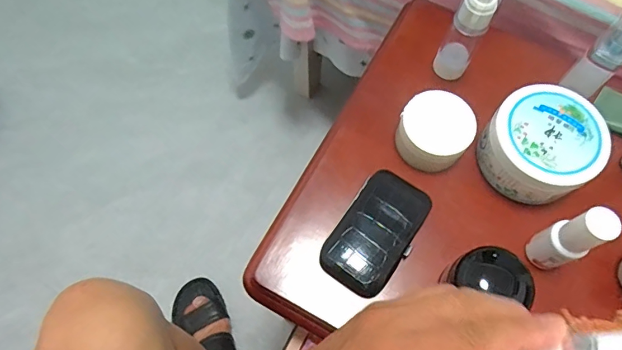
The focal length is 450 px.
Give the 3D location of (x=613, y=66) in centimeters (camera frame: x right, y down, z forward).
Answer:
(25.3, -9.1, 37.5)

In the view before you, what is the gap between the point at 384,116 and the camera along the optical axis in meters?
0.453

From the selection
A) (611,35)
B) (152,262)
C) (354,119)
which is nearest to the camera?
(611,35)

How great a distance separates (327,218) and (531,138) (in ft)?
0.623

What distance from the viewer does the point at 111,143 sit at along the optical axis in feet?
3.361

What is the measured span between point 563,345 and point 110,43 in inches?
47.93

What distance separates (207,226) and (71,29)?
66.6 centimetres

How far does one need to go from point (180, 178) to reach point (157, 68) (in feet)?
1.159

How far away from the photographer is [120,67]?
1.143 meters

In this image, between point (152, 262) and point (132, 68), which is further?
point (132, 68)

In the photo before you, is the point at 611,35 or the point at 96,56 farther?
the point at 96,56

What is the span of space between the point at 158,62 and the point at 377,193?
931mm

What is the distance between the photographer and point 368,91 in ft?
1.532

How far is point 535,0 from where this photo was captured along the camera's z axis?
496 mm

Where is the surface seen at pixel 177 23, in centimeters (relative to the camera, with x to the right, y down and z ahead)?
(-35.0, -39.7, 117.9)

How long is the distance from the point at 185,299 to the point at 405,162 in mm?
577

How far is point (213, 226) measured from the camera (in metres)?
0.906

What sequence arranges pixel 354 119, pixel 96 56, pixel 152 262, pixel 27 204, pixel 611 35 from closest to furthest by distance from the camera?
pixel 611 35 < pixel 354 119 < pixel 152 262 < pixel 27 204 < pixel 96 56

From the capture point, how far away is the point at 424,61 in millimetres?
469

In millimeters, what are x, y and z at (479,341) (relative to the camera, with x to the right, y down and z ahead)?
(83, 82, 221)

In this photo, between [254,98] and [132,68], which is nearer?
[254,98]

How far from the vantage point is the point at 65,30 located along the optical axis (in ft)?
3.775

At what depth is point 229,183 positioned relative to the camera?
950 mm
